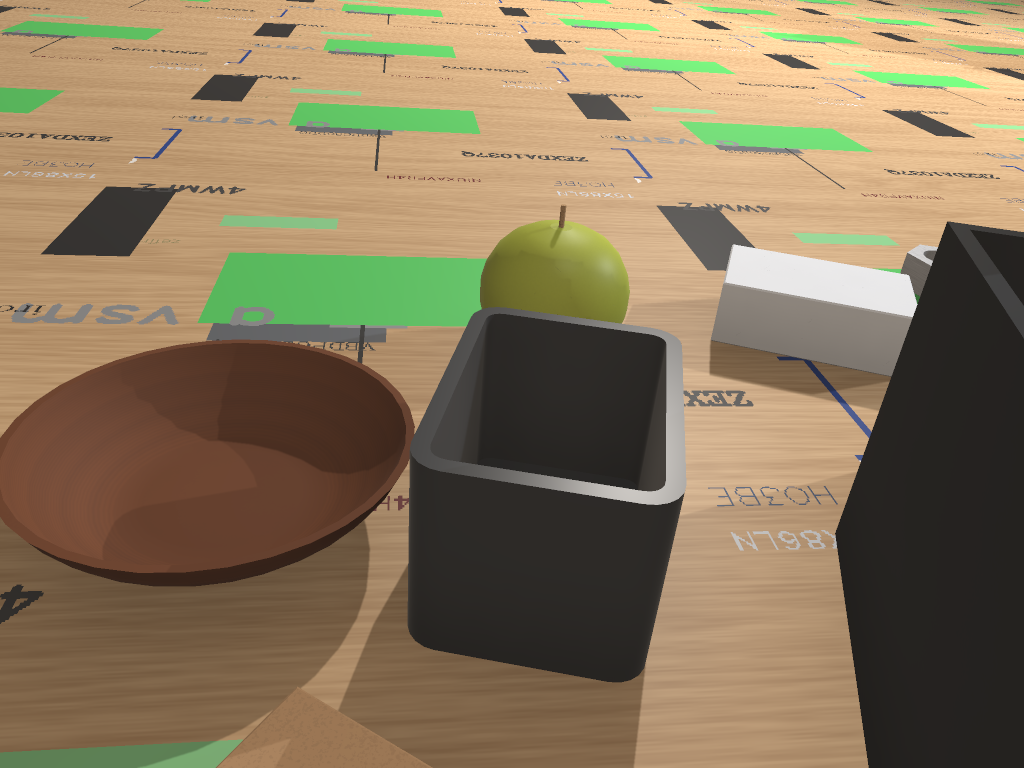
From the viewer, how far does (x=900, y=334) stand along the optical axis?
399mm

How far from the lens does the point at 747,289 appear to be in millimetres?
411

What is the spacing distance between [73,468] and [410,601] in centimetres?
13.3

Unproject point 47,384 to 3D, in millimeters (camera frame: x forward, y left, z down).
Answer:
(349, 197, 0)

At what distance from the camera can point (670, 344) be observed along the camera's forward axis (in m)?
0.280

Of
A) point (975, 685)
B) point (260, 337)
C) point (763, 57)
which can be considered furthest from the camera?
point (763, 57)

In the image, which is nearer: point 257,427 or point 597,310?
point 257,427

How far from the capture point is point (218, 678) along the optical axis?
22.9cm

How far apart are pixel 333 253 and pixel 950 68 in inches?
49.87

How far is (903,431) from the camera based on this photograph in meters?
0.245

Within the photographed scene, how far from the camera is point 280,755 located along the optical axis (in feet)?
0.575

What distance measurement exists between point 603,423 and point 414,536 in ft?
0.342

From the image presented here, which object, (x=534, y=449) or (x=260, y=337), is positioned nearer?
(x=534, y=449)

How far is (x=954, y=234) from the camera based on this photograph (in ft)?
0.765

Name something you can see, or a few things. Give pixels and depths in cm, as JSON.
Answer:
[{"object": "bin", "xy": [542, 534], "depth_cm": 21.4}]

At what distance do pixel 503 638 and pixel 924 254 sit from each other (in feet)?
1.353

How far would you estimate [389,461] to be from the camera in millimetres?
286

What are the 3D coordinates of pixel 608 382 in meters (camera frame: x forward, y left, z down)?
(0.297, -0.035, -0.001)
